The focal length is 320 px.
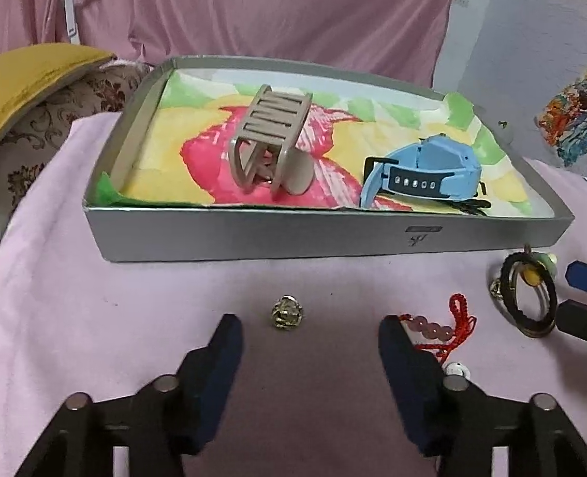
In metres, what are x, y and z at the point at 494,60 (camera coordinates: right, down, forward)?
(0.889, -0.809, 1.054)

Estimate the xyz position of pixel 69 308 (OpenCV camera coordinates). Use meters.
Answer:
(-0.105, 0.032, 0.120)

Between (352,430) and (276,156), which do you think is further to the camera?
(276,156)

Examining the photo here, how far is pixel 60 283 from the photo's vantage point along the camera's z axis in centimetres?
12.7

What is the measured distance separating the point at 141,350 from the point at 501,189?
0.316 metres

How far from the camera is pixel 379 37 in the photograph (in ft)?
3.570

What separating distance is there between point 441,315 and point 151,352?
142 mm

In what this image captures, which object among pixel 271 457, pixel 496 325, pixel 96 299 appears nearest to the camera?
pixel 271 457

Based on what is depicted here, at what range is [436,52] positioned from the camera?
114.8 cm

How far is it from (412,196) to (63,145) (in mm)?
276

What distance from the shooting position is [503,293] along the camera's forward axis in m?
0.156

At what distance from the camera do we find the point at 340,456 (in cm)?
10.0

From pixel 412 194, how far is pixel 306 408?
147 mm

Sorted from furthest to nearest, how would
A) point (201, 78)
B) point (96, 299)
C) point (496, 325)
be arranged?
point (201, 78) → point (496, 325) → point (96, 299)

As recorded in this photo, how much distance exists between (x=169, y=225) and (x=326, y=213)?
68mm

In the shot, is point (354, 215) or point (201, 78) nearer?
point (354, 215)

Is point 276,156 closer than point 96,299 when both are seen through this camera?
No

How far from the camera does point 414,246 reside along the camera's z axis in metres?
0.171

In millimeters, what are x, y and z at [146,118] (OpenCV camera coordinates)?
(-118, -95, 222)

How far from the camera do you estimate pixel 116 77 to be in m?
0.684

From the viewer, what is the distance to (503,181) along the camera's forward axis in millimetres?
270

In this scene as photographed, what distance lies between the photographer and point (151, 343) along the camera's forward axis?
0.119 metres

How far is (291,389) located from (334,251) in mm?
74
